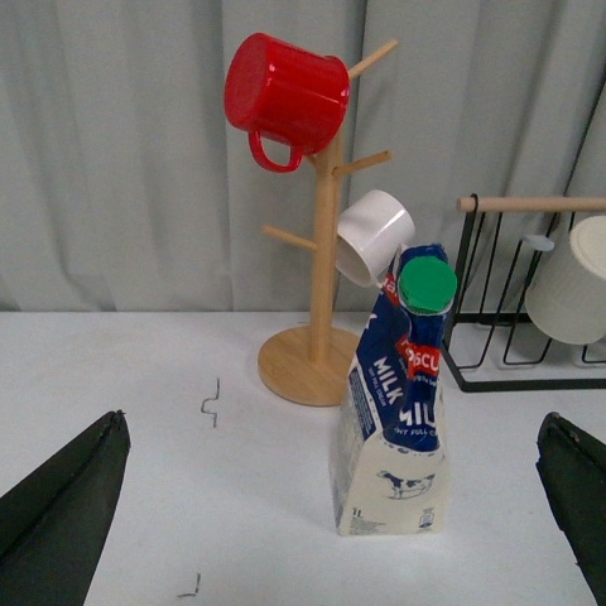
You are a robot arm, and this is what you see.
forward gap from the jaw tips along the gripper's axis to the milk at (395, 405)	16 cm.
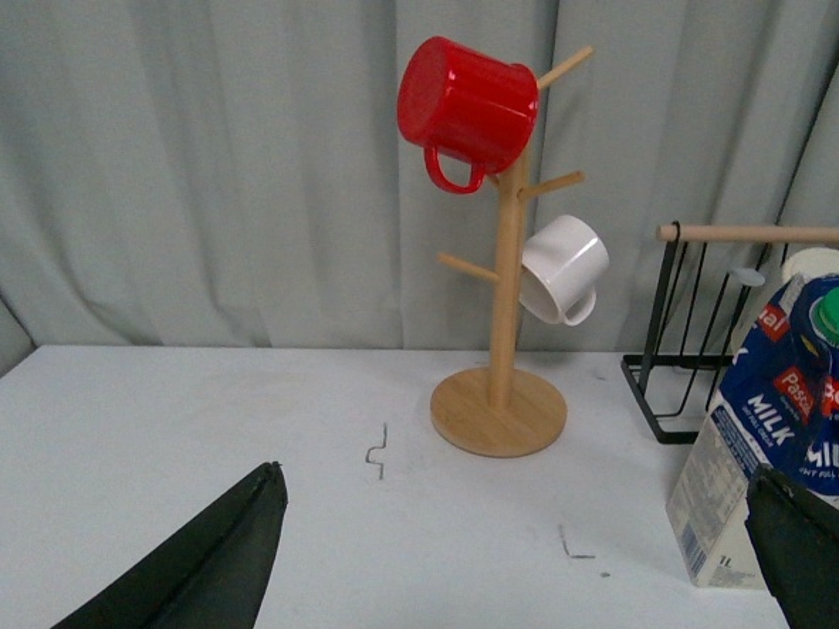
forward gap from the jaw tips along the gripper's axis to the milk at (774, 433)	19 cm.
